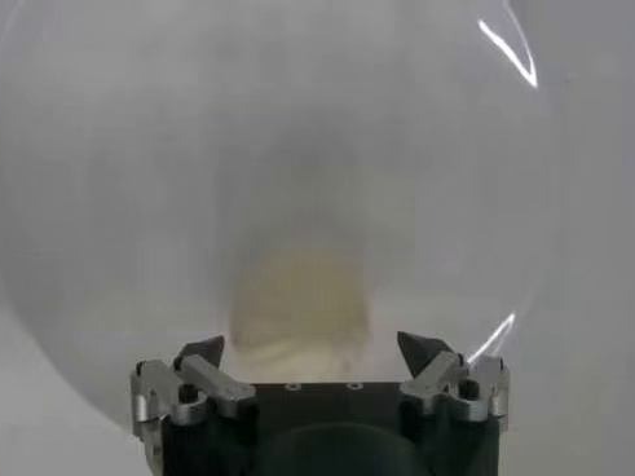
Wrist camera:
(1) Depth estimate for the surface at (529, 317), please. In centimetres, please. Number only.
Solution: 30.2
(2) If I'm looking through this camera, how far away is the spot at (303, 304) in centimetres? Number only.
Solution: 24.7
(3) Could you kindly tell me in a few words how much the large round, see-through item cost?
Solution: Can't tell from the photo
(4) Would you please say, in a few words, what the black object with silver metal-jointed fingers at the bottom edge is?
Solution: A robot gripper
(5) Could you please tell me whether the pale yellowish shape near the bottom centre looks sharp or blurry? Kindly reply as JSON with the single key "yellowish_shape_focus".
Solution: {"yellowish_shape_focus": "blurry"}
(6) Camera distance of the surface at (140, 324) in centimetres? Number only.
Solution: 21.9
